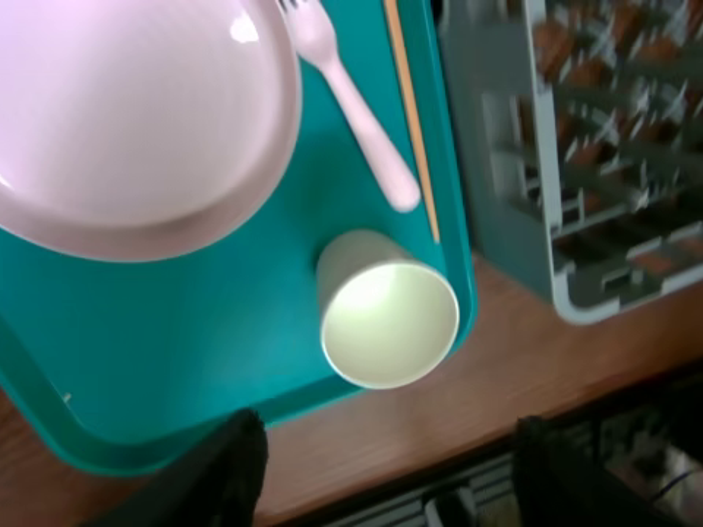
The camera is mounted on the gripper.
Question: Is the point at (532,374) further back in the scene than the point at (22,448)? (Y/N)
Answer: Y.

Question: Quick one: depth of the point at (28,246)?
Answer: 28.4 cm.

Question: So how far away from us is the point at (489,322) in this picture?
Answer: 37.8 cm.

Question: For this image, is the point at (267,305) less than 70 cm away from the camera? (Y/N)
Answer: Y.

